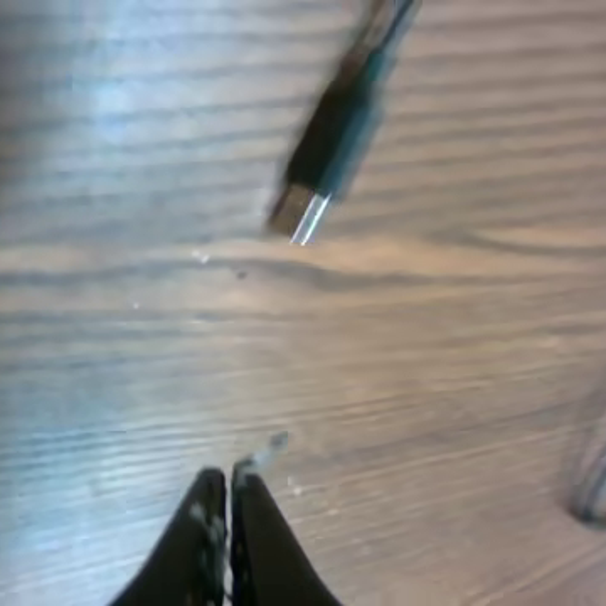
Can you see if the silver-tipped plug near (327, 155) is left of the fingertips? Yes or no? No.
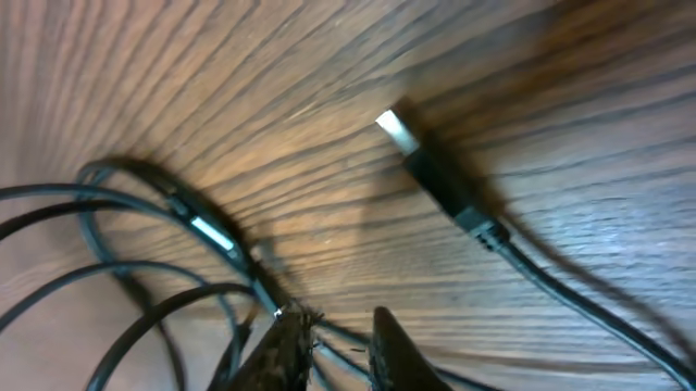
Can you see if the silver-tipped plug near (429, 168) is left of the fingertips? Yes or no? No.
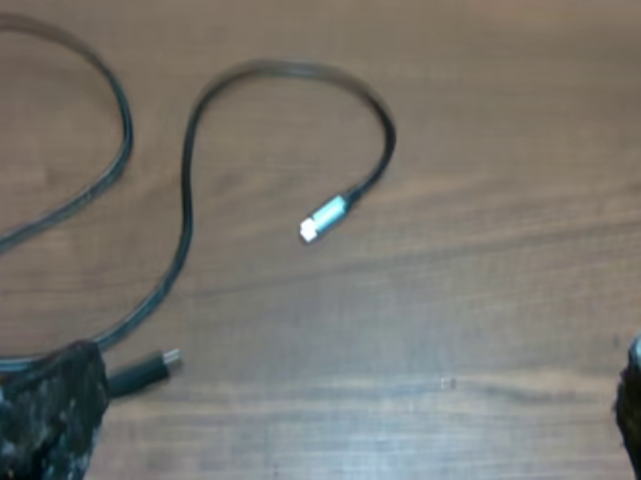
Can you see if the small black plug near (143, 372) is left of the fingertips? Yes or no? Yes.
